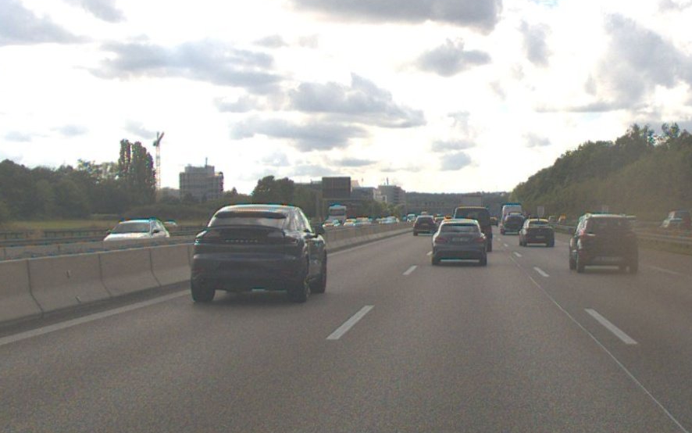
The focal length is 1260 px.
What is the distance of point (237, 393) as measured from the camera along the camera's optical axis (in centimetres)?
1098

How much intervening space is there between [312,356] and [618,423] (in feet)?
17.1

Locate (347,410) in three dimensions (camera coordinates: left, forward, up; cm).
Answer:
(-2, 998, -145)

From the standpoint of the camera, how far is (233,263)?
2010 centimetres

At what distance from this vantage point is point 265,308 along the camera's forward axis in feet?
68.7

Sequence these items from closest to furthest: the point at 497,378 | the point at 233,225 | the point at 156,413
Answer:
the point at 156,413 < the point at 497,378 < the point at 233,225

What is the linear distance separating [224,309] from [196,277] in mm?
746

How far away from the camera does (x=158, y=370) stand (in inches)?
500

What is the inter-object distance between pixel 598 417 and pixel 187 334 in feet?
26.7

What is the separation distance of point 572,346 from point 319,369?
155 inches

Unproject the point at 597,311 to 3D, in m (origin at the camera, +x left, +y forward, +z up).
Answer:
(-4.10, 20.27, -1.48)

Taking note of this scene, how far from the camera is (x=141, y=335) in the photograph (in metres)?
16.4

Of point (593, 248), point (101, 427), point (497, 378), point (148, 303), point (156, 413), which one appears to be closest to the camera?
point (101, 427)

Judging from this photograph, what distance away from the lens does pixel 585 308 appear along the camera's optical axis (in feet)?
68.9

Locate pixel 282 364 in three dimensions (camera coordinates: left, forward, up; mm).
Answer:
(634, 12995, -1430)

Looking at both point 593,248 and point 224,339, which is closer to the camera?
point 224,339

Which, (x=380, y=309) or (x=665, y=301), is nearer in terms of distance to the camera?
(x=380, y=309)

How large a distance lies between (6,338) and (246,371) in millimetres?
4679

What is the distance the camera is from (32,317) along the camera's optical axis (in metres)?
18.5

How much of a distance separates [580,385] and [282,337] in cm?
561

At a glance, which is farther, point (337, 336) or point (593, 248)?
point (593, 248)

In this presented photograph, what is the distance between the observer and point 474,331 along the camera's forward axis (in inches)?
657

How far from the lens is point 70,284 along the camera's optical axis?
824 inches
